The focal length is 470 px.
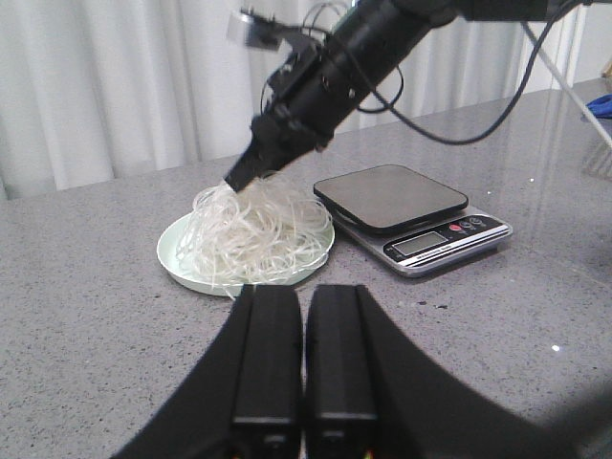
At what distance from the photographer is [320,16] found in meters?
0.813

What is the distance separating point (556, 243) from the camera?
19.56 inches

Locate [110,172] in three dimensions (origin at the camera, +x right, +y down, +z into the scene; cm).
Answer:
(-30.4, -5.5, 72.9)

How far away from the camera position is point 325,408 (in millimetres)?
77

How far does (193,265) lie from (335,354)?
0.377 m

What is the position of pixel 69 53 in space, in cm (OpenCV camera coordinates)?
(-32.0, -20.9, 63.7)

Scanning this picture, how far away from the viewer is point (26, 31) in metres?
0.600

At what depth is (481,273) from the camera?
1.482 feet

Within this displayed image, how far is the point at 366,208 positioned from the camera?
506 millimetres

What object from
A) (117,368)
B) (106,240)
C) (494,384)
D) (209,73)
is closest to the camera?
(494,384)

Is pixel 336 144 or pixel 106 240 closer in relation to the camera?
pixel 106 240

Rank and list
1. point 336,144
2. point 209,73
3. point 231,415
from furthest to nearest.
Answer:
point 336,144, point 209,73, point 231,415

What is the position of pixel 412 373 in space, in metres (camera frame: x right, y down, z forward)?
(0.017, 0.027, 0.078)

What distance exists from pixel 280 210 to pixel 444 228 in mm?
173

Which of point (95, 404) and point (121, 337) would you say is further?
point (121, 337)

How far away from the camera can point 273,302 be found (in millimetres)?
104

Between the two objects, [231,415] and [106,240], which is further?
[106,240]

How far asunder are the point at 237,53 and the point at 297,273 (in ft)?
1.496

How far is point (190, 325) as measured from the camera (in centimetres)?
40.1

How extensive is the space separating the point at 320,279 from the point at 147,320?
16.0cm

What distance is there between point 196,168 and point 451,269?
455 mm

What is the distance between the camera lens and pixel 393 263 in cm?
43.7

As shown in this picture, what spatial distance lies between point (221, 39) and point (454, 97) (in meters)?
0.553
